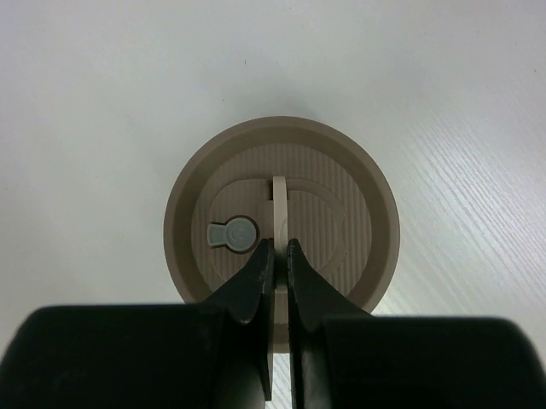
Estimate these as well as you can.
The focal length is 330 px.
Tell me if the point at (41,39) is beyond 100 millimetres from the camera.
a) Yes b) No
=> a)
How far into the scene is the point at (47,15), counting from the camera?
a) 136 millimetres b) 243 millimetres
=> b)
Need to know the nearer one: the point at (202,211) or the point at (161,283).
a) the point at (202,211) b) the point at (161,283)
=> a)
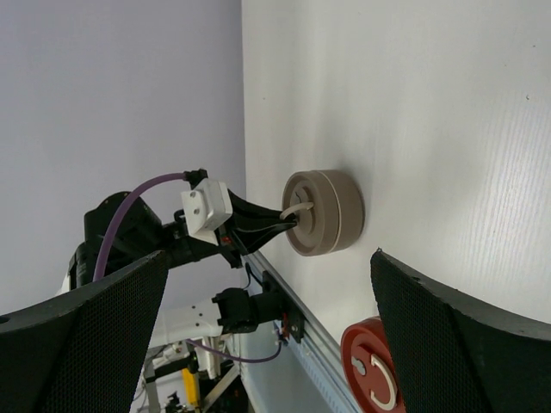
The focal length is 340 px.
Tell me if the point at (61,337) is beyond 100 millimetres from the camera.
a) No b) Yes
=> a)
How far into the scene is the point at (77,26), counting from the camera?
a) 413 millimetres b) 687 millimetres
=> b)
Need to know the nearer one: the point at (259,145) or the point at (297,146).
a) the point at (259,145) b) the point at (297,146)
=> b)
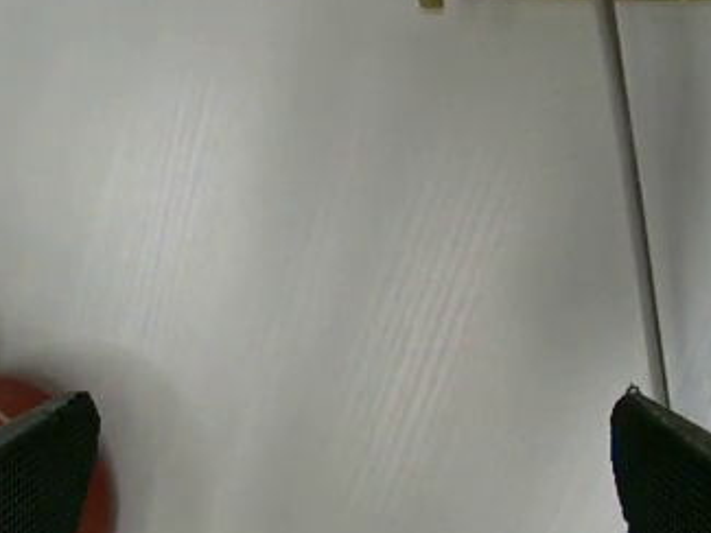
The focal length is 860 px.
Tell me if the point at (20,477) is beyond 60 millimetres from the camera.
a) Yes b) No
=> a)
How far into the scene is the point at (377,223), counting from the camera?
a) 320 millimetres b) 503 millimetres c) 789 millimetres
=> a)
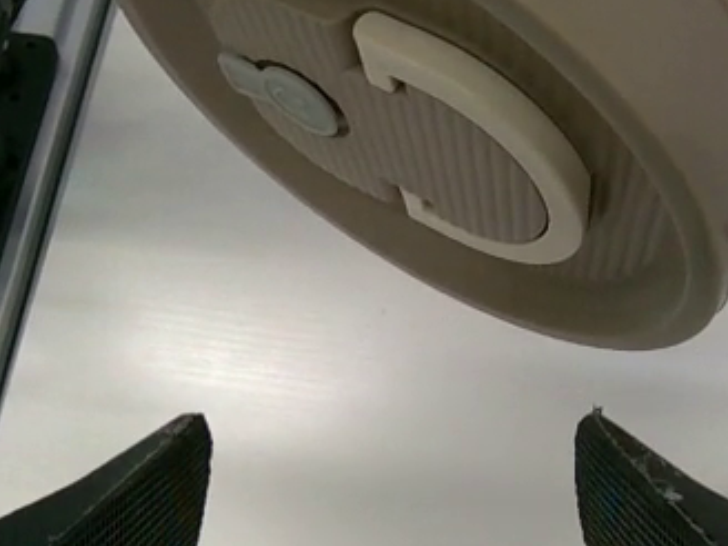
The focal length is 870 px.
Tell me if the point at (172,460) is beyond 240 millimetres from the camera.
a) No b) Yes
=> a)
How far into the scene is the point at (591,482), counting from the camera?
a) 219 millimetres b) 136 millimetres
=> b)
